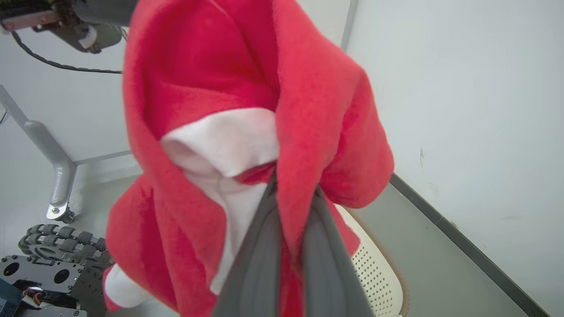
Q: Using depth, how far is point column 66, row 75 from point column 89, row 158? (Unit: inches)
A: 10.4 inches
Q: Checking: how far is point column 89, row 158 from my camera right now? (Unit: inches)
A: 25.5 inches
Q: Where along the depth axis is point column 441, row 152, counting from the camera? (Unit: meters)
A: 0.631 meters
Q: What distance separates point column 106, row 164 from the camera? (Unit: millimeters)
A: 726 millimeters
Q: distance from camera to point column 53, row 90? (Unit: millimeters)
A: 495 millimeters
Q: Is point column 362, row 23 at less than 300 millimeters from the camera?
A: No
